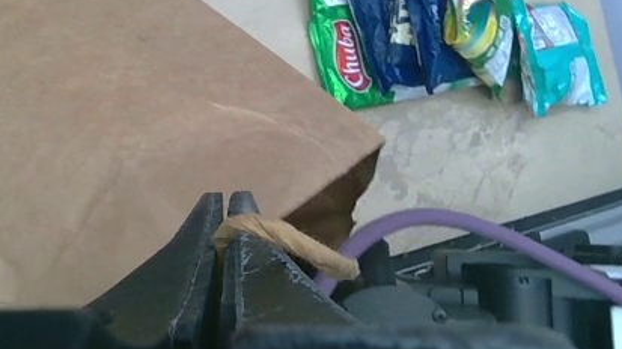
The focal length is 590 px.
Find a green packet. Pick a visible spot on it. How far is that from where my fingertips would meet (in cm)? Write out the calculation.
Where the fingertips would meet: pixel (228, 203), depth ≈ 14.8 cm
Green packet: pixel (559, 60), depth ≈ 65.0 cm
Ahead = object depth − fingertip depth = 65.0 − 14.8 = 50.2 cm
Right of the fingertips ≈ 34.2 cm
Down from the fingertips ≈ -7.3 cm
Total distance = √(ahead² + right² + down²) = √(50.2² + 34.2² + (-7.3)²) = 61.2 cm
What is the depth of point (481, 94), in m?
0.659
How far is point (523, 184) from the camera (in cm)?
66.7
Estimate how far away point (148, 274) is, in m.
0.091
